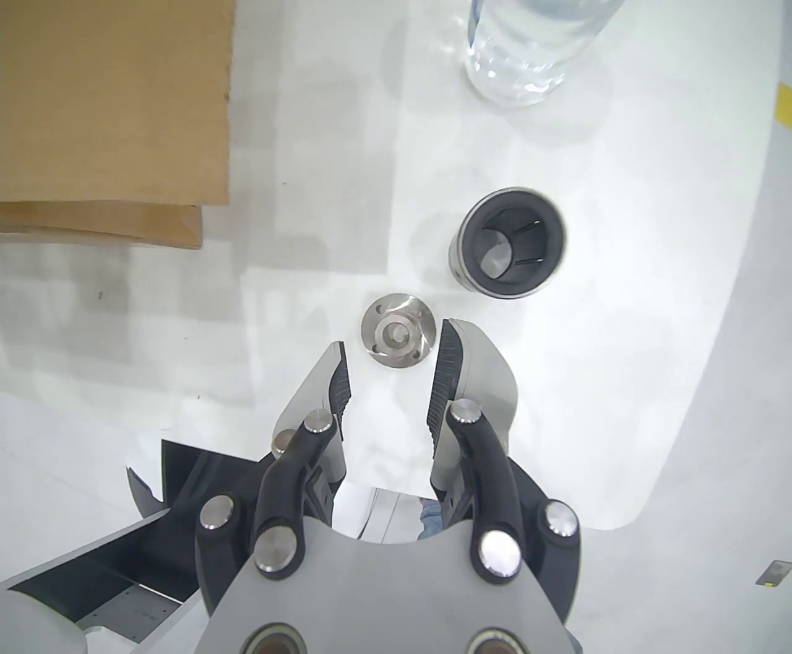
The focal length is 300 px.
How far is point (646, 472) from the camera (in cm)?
23.0
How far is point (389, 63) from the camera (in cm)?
19.5
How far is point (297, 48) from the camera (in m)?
0.20
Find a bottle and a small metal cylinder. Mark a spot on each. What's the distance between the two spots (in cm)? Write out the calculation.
Bottle: at (521, 69), depth ≈ 14.5 cm
Small metal cylinder: at (507, 248), depth ≈ 20.7 cm
Gap in the image plane ≈ 8.0 cm
Depth gap = 20.7 − 14.5 = 6.2 cm
Straight-line distance = √(gap in the image plane² + depth gap²) = √(8.0² + 6.2²) = 10.1 cm
